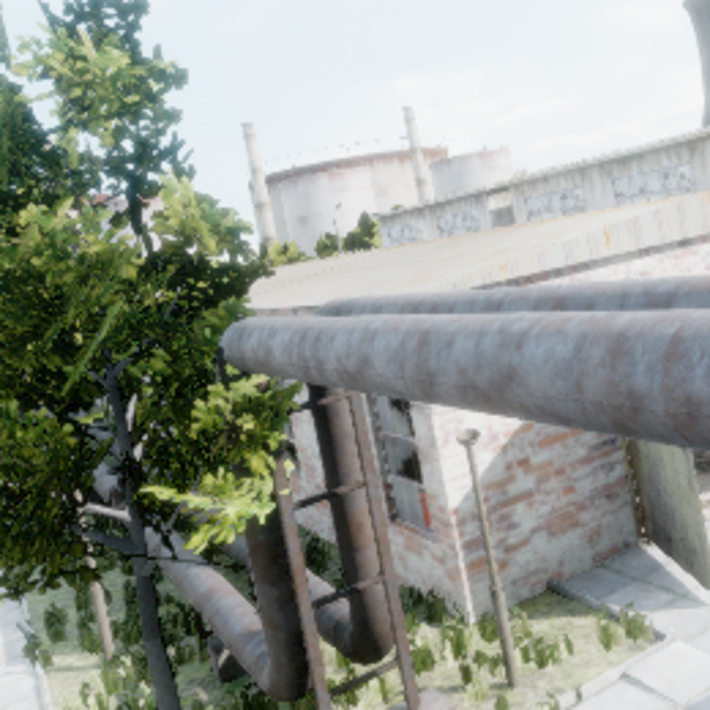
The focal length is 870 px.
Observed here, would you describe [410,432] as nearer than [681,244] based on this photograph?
No

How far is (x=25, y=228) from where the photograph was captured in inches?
402

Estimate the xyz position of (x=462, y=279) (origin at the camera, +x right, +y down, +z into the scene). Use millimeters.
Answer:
(1681, -1173, 13193)

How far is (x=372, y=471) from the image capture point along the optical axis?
10.3 m

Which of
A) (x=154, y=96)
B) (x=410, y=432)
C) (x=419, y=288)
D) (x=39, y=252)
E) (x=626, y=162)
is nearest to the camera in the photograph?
(x=39, y=252)

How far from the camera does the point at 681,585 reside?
13.1 metres

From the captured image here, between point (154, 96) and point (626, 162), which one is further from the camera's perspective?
point (626, 162)

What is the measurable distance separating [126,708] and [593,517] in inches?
295

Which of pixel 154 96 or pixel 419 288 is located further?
pixel 419 288

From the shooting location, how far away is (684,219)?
14826 mm

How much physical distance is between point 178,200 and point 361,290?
6.68 meters

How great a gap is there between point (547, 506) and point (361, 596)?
14.7 feet

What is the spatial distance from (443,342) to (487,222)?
160ft

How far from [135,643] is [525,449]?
7512 mm

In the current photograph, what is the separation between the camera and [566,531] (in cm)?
1436

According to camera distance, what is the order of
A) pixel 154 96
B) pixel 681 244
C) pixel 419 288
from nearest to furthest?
1. pixel 154 96
2. pixel 419 288
3. pixel 681 244

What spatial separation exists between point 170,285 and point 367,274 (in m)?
9.89

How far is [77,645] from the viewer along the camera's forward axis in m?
17.2

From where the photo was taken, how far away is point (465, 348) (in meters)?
4.85

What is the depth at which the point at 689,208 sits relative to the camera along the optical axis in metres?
14.9

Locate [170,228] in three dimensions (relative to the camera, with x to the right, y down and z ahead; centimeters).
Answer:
(-205, -153, 1058)

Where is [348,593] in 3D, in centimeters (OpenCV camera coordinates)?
(2, 258, 1028)

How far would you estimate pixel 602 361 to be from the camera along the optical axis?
3.71m
